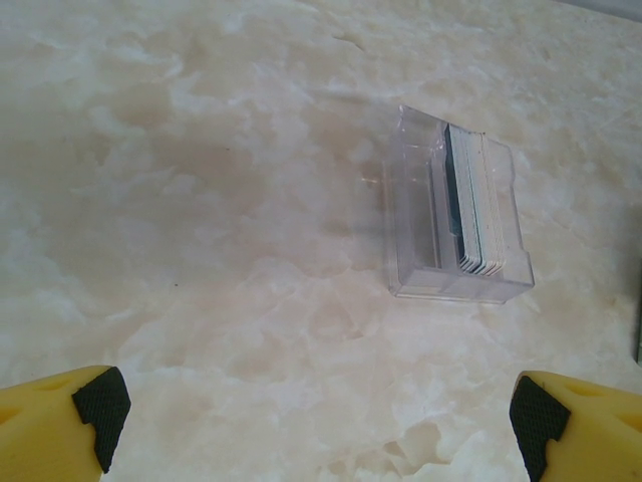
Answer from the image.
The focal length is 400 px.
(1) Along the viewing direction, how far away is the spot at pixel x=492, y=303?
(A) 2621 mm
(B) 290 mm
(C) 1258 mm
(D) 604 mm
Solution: B
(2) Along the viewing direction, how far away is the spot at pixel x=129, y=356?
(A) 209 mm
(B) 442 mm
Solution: A
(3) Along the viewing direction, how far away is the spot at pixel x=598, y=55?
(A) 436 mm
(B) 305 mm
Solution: A
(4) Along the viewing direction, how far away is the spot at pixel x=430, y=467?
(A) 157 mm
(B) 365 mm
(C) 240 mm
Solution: C
